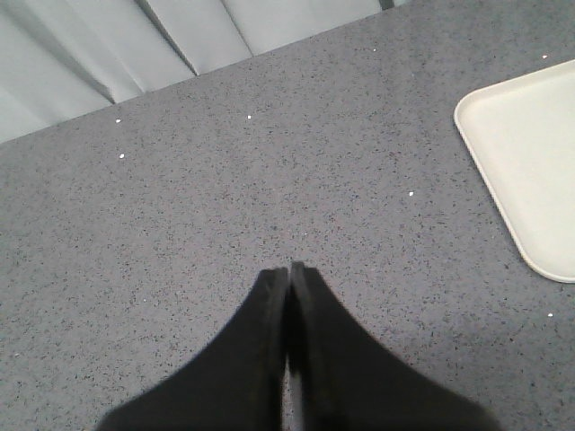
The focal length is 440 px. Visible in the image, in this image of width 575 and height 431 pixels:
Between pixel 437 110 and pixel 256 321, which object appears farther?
pixel 437 110

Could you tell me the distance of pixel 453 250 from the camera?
1.291 ft

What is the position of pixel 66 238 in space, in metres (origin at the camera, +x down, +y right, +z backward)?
(0.054, -0.279, -0.558)

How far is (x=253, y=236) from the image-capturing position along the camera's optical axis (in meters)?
0.470

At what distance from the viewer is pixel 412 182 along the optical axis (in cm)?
44.6

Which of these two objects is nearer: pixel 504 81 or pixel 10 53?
pixel 504 81

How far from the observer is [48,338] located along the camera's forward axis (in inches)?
18.90

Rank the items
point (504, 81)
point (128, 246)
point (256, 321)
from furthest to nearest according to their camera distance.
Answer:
1. point (128, 246)
2. point (504, 81)
3. point (256, 321)

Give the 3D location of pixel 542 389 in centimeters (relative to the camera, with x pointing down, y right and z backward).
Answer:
(13.9, 18.2, -31.7)

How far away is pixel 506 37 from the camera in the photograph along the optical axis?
51.4 cm

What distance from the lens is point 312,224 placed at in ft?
1.497

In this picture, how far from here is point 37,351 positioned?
0.476m

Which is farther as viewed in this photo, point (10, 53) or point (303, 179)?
point (10, 53)

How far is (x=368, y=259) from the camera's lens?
414 millimetres

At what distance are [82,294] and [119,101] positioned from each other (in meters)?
0.320

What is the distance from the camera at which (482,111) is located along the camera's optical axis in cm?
46.5

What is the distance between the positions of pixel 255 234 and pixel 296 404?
0.374 m

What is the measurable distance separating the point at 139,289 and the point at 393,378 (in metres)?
0.453

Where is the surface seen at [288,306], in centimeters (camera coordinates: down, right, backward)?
(2.8, 0.0, -11.0)

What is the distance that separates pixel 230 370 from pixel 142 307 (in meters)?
0.429

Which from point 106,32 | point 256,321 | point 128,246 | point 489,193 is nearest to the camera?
point 256,321

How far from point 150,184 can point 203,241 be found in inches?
5.12

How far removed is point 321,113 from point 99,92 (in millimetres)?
356
